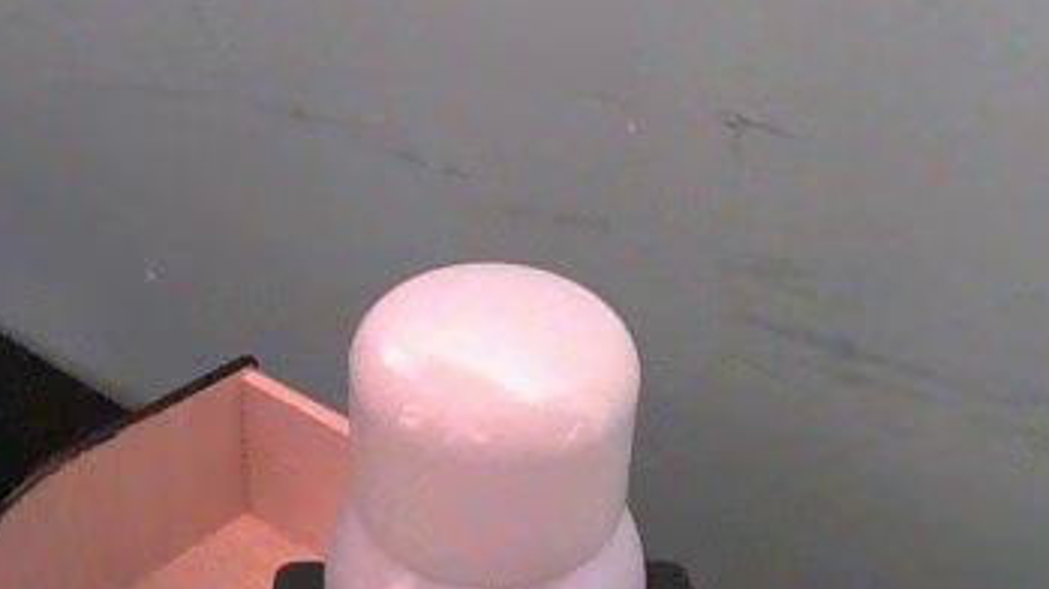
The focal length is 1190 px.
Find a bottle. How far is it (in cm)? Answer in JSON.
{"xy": [482, 557], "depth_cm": 13.0}
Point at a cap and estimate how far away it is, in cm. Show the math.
Location: (497, 371)
Edges: (494, 265), (494, 584)
Apparent span = 584 - 265 = 319 px
True span ≈ 3.6 cm
Distance from the camera = focal length × true span / apparent span = 1190 × 3.6 / 319 = 13.4 cm
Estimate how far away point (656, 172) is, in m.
0.358
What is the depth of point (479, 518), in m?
0.128
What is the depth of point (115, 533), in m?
0.344
